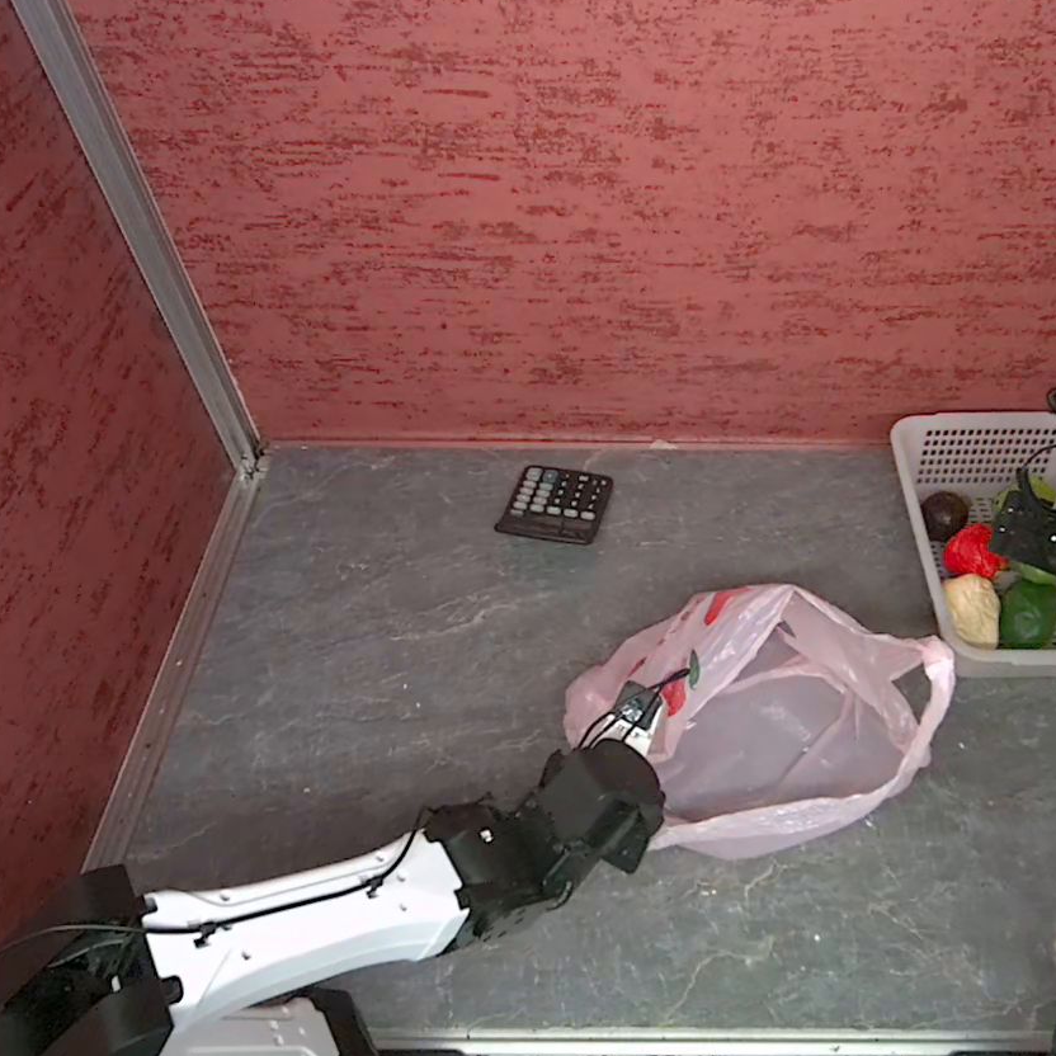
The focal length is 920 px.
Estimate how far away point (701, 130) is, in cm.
92.4
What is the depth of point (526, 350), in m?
1.144
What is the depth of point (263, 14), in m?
0.849
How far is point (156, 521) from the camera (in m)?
1.064
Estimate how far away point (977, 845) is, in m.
0.900
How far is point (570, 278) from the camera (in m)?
1.064
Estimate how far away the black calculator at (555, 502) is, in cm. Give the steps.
Edges: (506, 495), (604, 509)
True size: about 12.6 cm
Size in the image = sqrt((604 - 506)^2 + (509 - 495)^2) = 99 px
Depth = focal length * true size / size in the image = 920 * 12.6 / 99 = 117.1 cm
